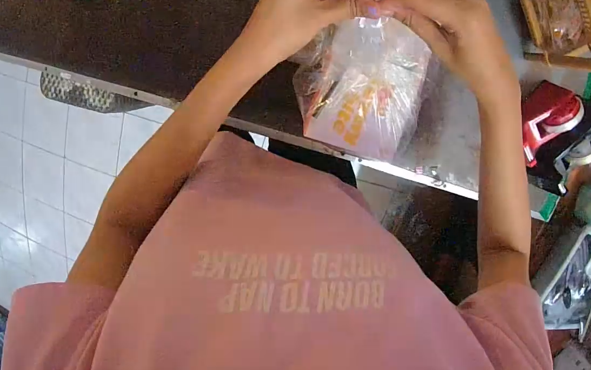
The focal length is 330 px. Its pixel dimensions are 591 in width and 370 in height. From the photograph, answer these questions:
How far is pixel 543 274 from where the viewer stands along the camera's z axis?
566 mm

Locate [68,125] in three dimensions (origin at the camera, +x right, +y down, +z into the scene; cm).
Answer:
(-98.0, -22.9, 117.3)

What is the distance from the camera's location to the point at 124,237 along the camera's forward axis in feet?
0.773

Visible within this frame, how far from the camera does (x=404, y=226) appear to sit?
136.3cm

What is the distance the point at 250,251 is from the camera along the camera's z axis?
21.4 centimetres

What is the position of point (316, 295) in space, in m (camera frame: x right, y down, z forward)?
(0.013, 0.069, 0.202)

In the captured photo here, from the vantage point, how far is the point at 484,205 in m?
0.304

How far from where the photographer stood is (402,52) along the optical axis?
32.0cm

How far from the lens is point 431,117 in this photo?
0.465 meters

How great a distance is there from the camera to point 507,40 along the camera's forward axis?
41.9cm

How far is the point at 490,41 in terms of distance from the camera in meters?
0.190

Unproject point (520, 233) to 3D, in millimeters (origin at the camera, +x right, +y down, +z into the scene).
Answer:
(239, 58, 296)
